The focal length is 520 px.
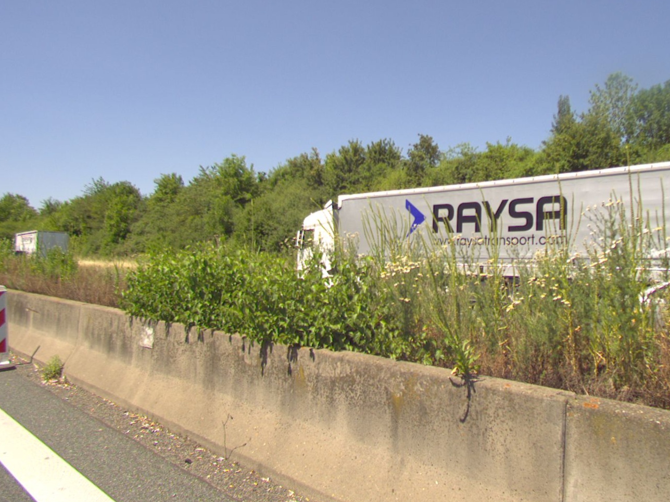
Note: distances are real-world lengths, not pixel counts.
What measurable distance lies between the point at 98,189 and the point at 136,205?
12013mm

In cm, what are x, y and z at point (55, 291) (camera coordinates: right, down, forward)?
(-411, 58, 820)

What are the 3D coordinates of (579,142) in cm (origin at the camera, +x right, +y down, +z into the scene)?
(1292, -558, 2618)

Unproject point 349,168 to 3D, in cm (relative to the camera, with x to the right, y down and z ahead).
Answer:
(122, -642, 4168)

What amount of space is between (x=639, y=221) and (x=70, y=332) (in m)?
6.43

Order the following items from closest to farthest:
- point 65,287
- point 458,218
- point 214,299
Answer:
point 214,299, point 65,287, point 458,218

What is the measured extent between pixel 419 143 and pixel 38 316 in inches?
1196

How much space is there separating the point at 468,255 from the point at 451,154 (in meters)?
32.1

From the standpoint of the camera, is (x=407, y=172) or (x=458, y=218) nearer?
(x=458, y=218)

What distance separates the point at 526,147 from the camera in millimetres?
31407

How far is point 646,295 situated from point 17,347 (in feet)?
26.2

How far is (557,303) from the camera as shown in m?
3.42

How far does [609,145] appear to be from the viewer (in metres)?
26.8

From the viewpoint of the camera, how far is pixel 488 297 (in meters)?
3.84

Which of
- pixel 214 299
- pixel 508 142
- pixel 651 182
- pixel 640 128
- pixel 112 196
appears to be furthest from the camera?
pixel 112 196

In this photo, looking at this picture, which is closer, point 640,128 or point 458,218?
point 458,218

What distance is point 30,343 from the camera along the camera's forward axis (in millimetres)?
7520

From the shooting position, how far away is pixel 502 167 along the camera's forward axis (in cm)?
3127

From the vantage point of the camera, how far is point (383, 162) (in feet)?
134

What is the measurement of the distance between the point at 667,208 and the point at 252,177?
187ft

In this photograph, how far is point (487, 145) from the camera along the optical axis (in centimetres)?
3266

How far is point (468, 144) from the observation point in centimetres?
3536

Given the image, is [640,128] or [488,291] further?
[640,128]
